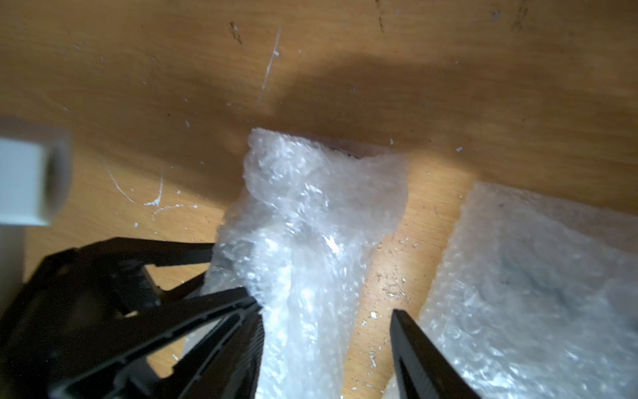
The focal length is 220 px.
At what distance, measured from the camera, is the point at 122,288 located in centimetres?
12.8

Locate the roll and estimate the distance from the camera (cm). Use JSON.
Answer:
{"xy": [538, 276], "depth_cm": 8.8}

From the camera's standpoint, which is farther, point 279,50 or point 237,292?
point 279,50

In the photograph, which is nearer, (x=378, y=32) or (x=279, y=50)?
(x=378, y=32)

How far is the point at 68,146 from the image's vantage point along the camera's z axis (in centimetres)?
28.3

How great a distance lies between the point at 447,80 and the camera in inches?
6.01

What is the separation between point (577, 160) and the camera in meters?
0.141

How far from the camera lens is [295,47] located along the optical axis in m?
0.179

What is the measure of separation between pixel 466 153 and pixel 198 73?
9.31 inches

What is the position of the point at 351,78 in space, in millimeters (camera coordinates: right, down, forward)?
(23, -85, 171)

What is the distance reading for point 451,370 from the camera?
0.066m

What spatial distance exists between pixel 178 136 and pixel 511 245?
277mm

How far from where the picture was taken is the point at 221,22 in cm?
19.3

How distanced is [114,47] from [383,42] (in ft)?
0.902

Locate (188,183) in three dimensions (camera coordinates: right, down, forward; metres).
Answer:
(-0.141, -0.015, 0.237)

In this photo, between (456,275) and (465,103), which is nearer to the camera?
(456,275)

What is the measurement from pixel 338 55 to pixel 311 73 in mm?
24

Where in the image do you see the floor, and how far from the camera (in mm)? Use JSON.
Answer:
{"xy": [159, 203], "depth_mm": 256}

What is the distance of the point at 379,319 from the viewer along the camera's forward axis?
7.94 inches
